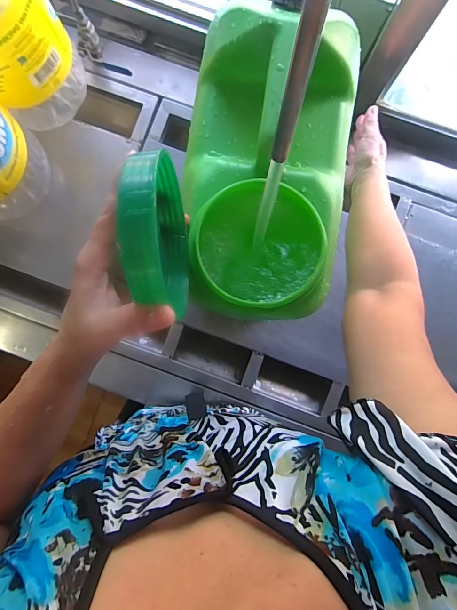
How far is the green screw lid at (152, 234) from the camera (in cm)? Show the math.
Edges: (156, 150), (178, 319)
Physical size ≈ 12.8 cm
Size in the image = √((178 − 156)² + (319 − 150)²) = 170 px
Focal length ≈ 360 px
Distance from the camera = focal length × physical size ÷ size in the image = 360 × 12.8 ÷ 170 = 27.1 cm
